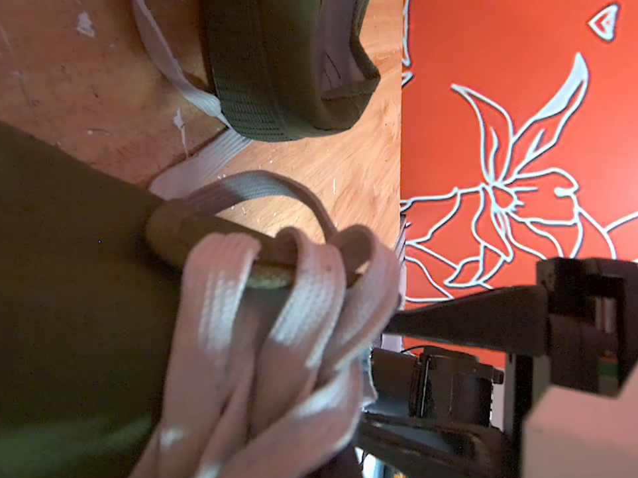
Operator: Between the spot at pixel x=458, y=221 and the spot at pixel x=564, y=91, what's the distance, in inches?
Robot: 9.3
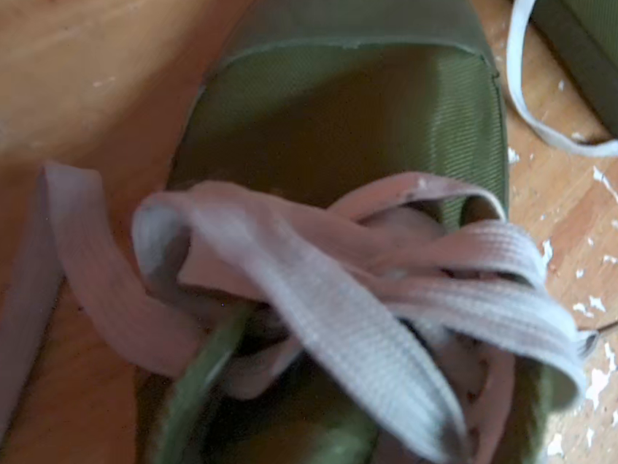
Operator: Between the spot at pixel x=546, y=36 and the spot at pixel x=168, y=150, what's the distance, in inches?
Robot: 7.0
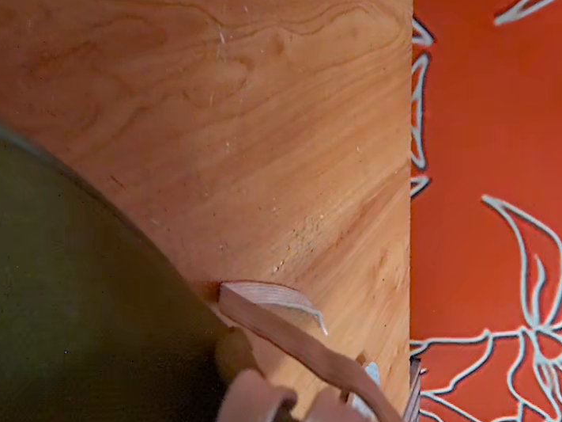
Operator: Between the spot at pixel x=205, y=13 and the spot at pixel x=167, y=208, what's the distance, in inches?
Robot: 2.6
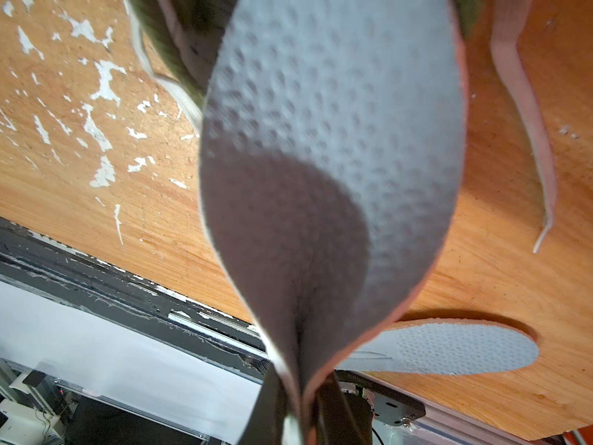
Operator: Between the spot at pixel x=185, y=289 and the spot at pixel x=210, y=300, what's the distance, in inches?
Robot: 1.1
